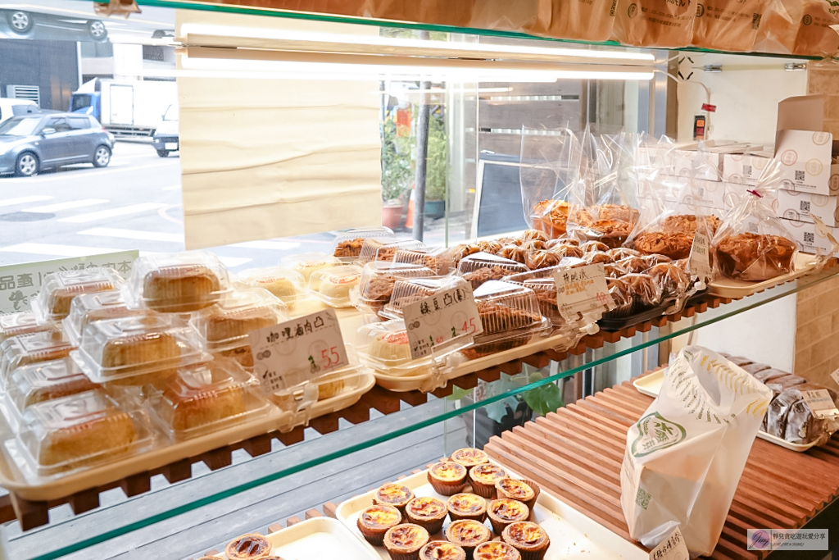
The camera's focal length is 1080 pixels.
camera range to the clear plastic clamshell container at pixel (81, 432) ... 3.4 ft
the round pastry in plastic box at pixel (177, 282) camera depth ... 4.1 ft
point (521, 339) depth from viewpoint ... 4.3 ft
